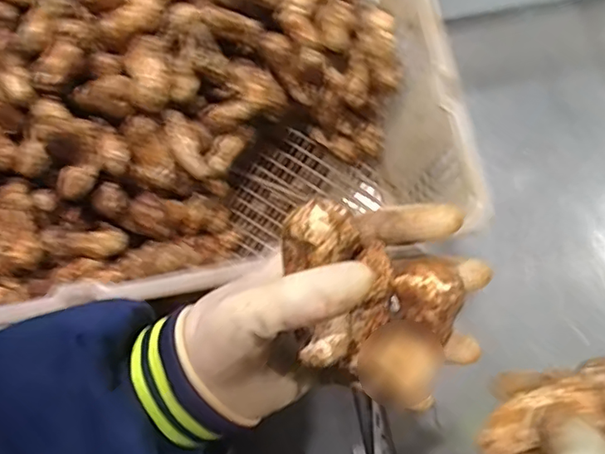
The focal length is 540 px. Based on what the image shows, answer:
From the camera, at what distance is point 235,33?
520 millimetres

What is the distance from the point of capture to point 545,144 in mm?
635

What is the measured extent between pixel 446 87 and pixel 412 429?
34.3 centimetres

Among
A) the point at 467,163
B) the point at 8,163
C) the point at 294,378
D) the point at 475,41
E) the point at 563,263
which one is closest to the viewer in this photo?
the point at 294,378

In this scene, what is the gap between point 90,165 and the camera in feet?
1.559

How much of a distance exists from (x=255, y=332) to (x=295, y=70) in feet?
1.113

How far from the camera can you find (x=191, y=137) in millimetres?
501

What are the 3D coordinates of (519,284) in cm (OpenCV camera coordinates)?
(25.0, 6.8, 63.2)

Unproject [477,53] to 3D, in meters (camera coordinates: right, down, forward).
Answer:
(0.221, -0.218, 0.713)

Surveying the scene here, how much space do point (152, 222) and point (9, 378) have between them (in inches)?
9.71

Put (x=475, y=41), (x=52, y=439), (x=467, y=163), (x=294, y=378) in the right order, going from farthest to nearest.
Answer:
(x=475, y=41)
(x=467, y=163)
(x=294, y=378)
(x=52, y=439)

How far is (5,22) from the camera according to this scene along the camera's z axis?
528 mm

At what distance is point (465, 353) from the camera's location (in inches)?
10.27

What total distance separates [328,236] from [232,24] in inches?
13.43

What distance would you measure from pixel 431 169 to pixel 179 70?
0.247 meters

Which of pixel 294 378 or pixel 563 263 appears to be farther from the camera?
pixel 563 263

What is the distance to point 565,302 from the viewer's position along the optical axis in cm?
62.7

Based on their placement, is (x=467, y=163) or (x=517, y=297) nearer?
(x=467, y=163)

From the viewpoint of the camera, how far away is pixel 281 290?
23.5 centimetres

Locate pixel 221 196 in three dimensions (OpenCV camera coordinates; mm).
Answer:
(-82, -29, 549)

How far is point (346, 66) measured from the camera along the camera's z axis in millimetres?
548

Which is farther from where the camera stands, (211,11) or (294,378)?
(211,11)

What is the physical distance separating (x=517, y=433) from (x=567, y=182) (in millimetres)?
460
